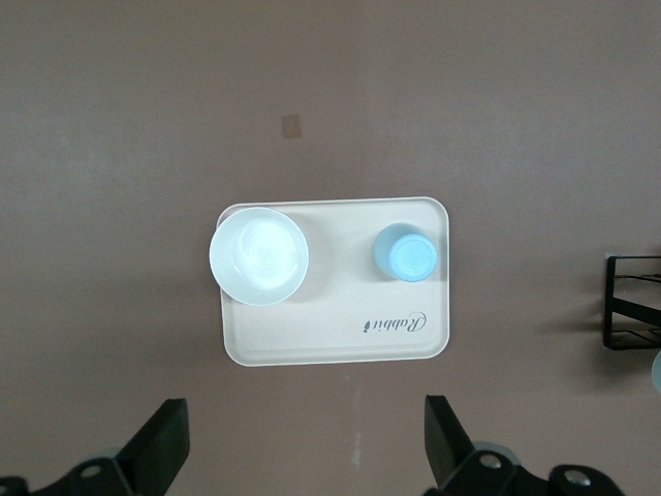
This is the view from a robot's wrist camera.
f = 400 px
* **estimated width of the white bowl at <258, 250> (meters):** 0.12
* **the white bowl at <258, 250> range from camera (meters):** 0.52
